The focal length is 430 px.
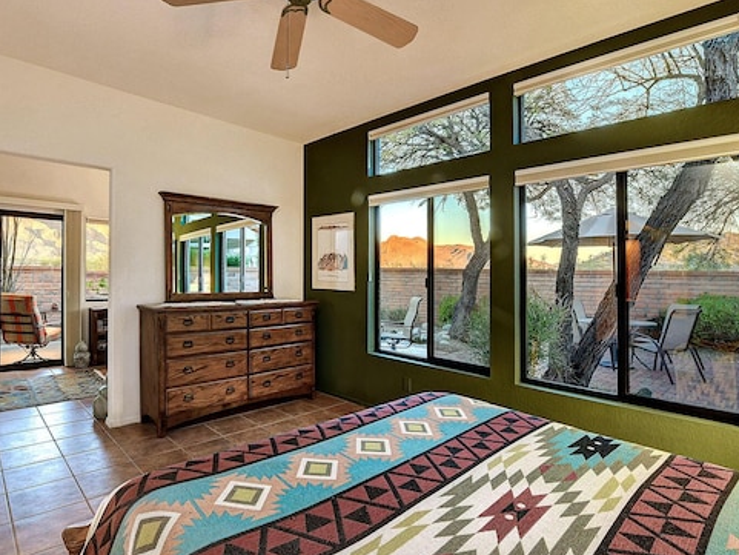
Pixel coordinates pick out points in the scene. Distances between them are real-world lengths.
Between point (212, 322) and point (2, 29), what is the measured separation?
242 centimetres

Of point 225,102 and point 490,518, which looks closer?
point 490,518

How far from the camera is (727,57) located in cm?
255

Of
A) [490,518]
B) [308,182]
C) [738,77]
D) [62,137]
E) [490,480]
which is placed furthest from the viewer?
[308,182]

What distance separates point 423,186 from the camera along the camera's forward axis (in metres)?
3.75

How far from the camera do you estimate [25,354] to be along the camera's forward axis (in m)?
5.45

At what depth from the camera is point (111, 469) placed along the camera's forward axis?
271 cm

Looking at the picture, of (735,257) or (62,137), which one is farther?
(62,137)

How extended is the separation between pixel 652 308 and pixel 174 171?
3.85m

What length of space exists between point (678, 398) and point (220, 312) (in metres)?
3.27

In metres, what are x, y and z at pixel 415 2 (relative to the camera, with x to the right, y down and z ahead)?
(0.24, -1.52, 2.40)

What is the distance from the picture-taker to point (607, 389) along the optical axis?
2936mm

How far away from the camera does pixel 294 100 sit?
365 centimetres

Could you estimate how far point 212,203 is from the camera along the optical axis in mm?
4066

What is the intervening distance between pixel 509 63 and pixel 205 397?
3.49m

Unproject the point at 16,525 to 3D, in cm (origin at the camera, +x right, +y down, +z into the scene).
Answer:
(-184, 128, 206)

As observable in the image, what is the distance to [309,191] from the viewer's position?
4842 mm

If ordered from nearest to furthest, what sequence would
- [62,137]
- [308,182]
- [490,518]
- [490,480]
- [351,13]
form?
[490,518] → [490,480] → [351,13] → [62,137] → [308,182]

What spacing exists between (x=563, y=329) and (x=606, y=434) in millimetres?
699

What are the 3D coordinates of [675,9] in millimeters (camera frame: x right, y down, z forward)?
(1694, -1499, 2565)

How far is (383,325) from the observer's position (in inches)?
167

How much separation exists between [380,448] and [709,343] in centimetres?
216
